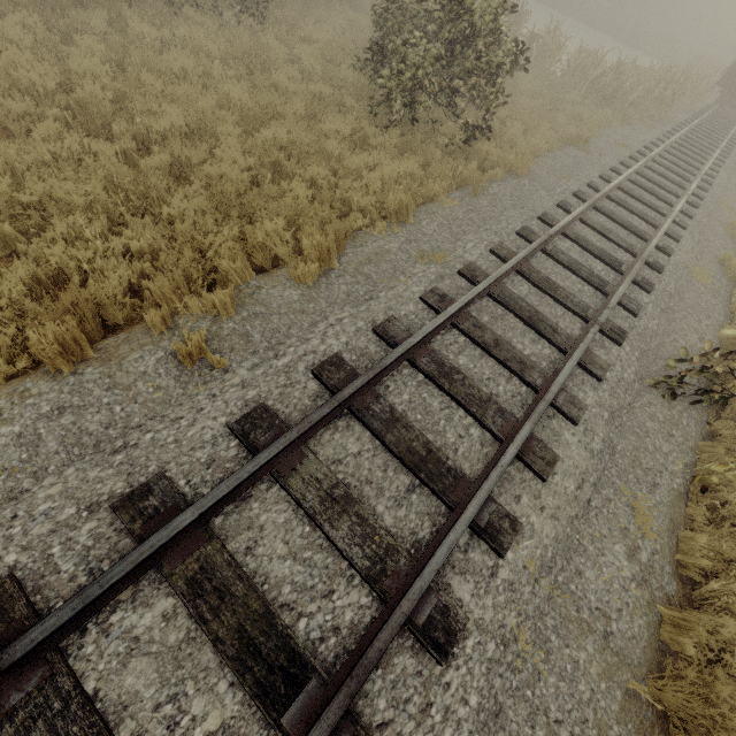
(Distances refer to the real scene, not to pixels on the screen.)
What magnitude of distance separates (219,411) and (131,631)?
65.0 inches

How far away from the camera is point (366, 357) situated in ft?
13.7

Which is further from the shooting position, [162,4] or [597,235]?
[162,4]

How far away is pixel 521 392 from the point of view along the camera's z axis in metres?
4.49

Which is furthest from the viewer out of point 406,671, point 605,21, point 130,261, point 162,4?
point 605,21

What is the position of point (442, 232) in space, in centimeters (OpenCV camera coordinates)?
(129, -235, 640)

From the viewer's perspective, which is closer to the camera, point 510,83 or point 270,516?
point 270,516

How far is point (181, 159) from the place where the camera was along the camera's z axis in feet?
19.6

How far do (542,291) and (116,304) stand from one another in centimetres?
593

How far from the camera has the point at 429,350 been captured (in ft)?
14.4

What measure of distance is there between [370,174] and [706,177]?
43.2 feet

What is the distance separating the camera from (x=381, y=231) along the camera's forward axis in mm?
5941

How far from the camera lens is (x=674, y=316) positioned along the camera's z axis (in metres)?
6.82

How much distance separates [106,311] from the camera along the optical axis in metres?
4.27

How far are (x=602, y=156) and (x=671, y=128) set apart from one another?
27.1 ft

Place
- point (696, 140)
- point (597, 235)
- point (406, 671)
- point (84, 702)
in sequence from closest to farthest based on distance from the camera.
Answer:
point (84, 702)
point (406, 671)
point (597, 235)
point (696, 140)

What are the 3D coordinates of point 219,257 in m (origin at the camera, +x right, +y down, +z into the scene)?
(-2.03, -1.51, 5.02)

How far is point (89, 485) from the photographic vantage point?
2.79 meters

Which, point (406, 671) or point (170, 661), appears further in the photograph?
point (406, 671)

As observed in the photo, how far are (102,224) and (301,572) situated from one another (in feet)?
16.3

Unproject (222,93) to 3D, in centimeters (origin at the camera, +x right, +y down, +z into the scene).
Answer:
(-290, -547, 734)

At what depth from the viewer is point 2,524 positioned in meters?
2.55
